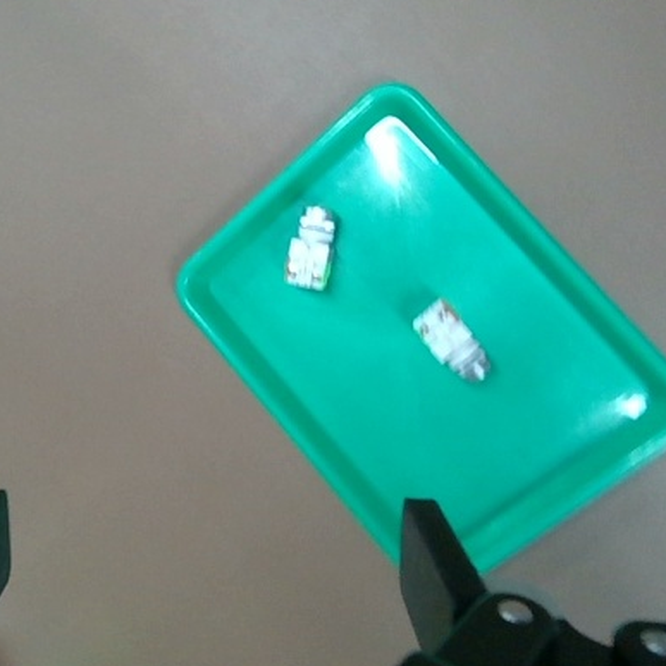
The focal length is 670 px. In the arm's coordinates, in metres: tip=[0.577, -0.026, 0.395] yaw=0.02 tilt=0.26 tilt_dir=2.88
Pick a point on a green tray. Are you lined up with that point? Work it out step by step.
Green tray: at (580, 401)
Spot straight below the gripper: (355, 349)
Error right in the picture ≈ 0.170 m
Error up in the picture ≈ -0.039 m
Picture right, in the arm's axes = (cos(yaw), sin(yaw)) = (cos(0.02), sin(0.02)) = (1.000, 0.020)
Picture up, in the arm's axes = (-sin(yaw), cos(yaw)) = (-0.020, 1.000)
Move = error right × picture right + error up × picture up = 0.170 × (1.000, 0.020) + (-0.039) × (-0.020, 1.000) = (0.171, -0.036) m
New position = tip + move = (0.577, -0.026) + (0.171, -0.036) = (0.748, -0.062) m
Length of the move = √(0.171² + (-0.036)²) = 0.175 m
Lined up (within 0.02 m)? 0.175 ≥ 0.02, so no
